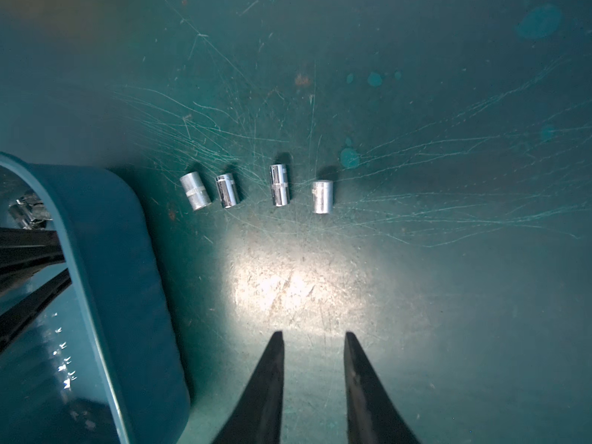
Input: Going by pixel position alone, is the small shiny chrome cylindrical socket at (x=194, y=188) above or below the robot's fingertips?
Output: Above
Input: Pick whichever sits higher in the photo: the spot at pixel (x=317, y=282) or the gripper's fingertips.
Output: The spot at pixel (x=317, y=282)
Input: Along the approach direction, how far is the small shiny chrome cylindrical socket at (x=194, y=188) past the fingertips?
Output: Roughly 9.7 cm
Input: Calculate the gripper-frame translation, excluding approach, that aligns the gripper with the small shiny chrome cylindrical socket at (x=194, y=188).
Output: Left 7.8 cm; up 2.5 cm
